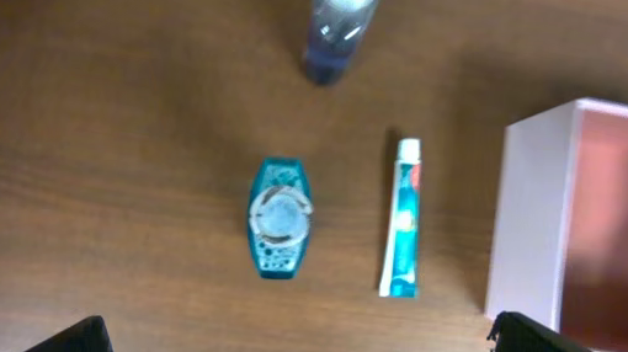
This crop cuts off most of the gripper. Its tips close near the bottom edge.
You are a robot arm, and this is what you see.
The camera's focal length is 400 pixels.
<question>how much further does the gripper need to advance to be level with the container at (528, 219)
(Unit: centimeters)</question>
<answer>22.5 centimetres</answer>
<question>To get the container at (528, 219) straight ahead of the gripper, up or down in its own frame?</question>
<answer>down</answer>
